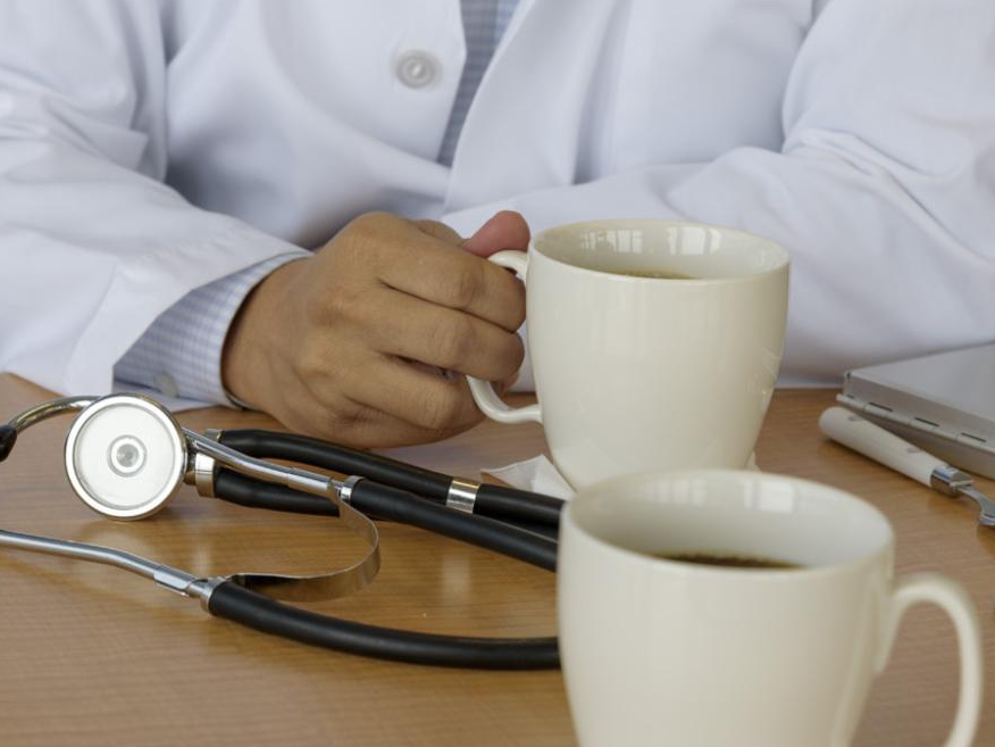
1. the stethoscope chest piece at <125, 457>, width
4.5 centimetres
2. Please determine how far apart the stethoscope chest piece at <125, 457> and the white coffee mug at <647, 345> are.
20.3 centimetres
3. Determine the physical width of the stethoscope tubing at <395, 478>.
0.9 centimetres
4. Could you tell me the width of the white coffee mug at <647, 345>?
11.1 centimetres
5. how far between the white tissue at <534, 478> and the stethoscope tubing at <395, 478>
6.5 centimetres
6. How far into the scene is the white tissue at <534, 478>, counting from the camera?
88.5 centimetres
